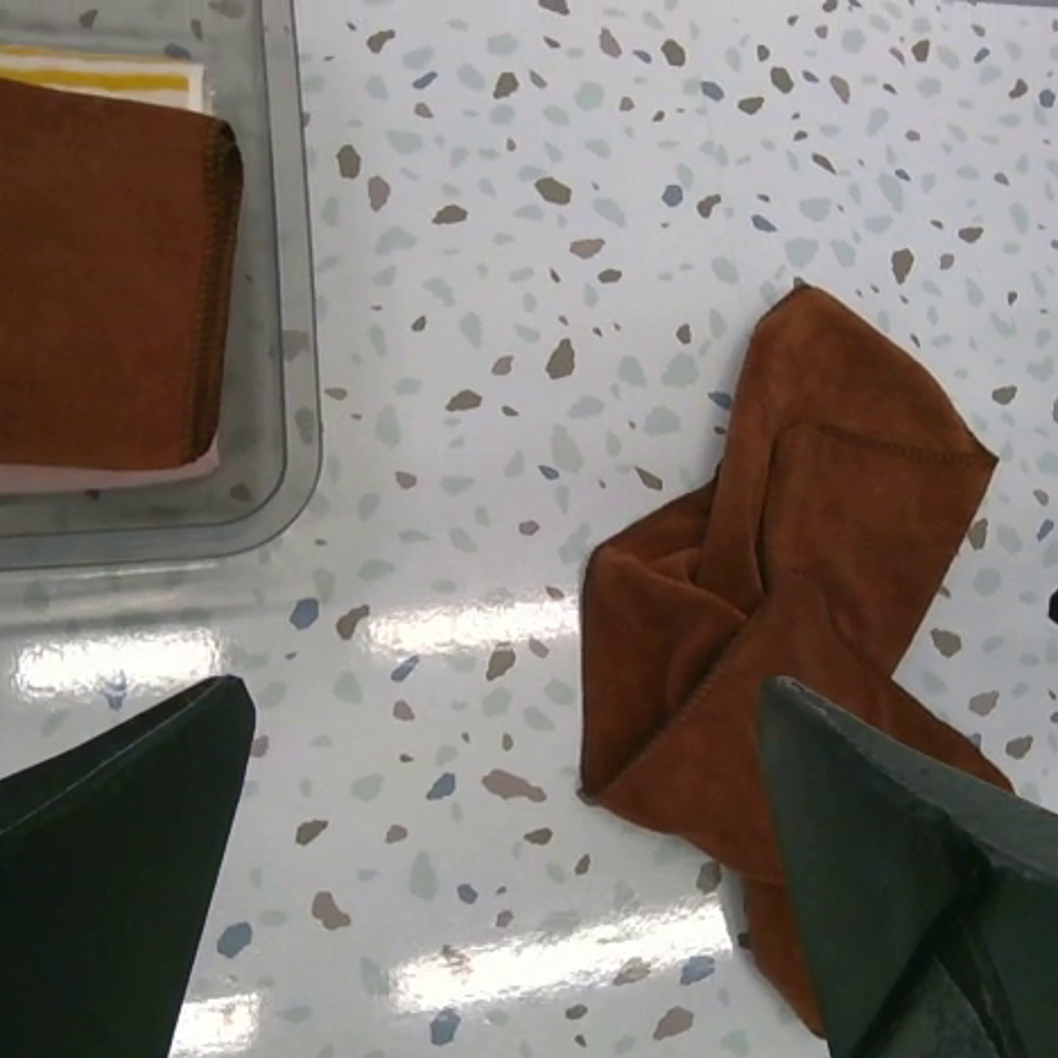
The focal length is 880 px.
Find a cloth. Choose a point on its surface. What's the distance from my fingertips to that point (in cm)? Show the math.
Where the fingertips would meet: pixel (499, 695), depth ≈ 14.8 cm
Cloth: pixel (23, 247), depth ≈ 36.4 cm
Ahead = object depth - fingertip depth = 36.4 - 14.8 = 21.6 cm
Right of the fingertips ≈ -21.1 cm
Down from the fingertips ≈ -15.0 cm
Straight-line distance = sqrt(ahead^2 + right^2 + down^2) = sqrt(21.6^2 + (-21.1)^2 + (-15.0)^2) = 33.7 cm
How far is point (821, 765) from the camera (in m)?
0.12
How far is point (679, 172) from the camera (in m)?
0.51
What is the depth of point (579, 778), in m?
0.43
